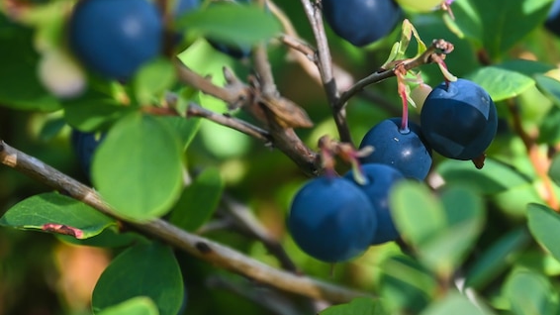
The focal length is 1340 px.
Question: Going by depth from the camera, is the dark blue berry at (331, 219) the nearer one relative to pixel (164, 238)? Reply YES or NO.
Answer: YES

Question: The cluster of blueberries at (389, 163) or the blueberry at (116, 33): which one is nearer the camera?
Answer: blueberry

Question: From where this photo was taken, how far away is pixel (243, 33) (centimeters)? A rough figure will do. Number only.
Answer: 12

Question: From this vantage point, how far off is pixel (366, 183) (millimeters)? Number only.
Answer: 148

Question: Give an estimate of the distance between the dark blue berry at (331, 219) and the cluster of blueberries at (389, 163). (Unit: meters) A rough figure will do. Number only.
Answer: 0.02

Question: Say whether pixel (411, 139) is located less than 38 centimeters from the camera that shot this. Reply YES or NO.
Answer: YES

